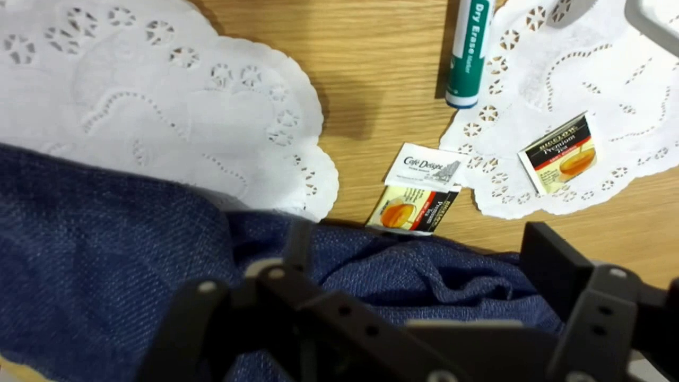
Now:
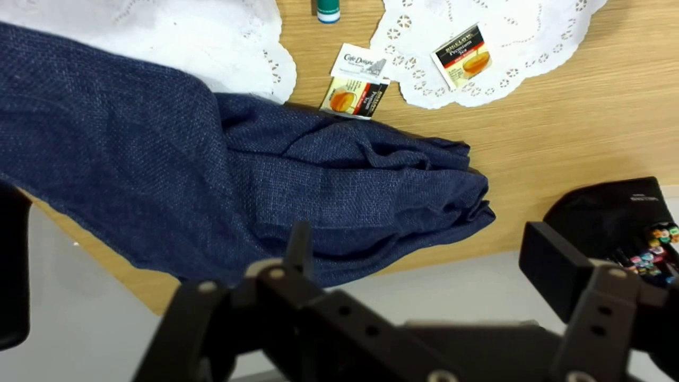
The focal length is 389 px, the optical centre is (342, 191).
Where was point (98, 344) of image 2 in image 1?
out of view
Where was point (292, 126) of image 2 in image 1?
[330, 252]
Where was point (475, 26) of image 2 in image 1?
[581, 117]
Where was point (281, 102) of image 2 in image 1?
[316, 219]
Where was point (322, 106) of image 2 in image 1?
[370, 221]
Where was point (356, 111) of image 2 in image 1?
[415, 226]
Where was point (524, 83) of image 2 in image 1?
[632, 183]
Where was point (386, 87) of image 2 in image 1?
[456, 195]
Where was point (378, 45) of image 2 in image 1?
[450, 145]
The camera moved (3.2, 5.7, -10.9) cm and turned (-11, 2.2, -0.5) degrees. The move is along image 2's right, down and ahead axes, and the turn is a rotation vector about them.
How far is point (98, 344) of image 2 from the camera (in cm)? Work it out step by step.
Match in image 1: out of view, so can't triangulate
Estimated depth: about 77.6 cm
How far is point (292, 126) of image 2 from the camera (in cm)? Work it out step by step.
Match in image 1: (330, 252)
Lens distortion: small
Without the rotation = (330, 252) rotated by (11, -2.2, 0.5) degrees = (315, 177)
Shift in y = 177 - 126 = 51 px
Pixels from centre = 177 - 191 = -14 px
Depth = (focal length * move down - pixels from centre * move ahead) / shift = (389 * 5.7 - (-14) * (-10.9)) / 51 = (2217.3 - 152.6) / 51 = 2064.7 / 51 = 40.5 cm
